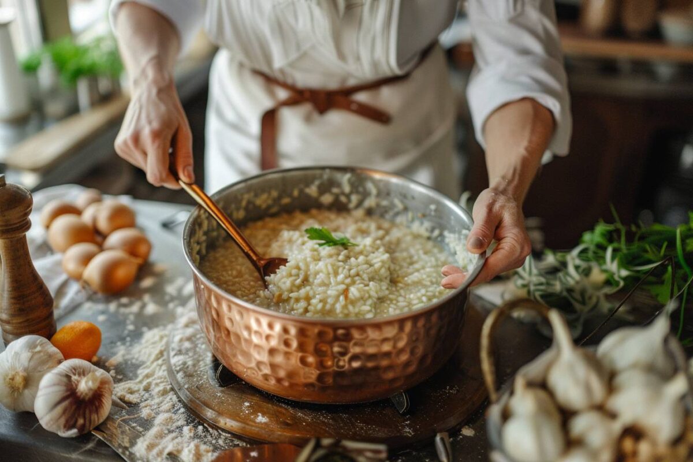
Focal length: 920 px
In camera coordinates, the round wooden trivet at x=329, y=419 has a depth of 33.6in.
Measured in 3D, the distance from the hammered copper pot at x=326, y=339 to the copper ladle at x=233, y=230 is 8.4in.
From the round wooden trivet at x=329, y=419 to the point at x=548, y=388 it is 9.4in.
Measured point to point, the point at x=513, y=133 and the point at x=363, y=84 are 8.8in apart.
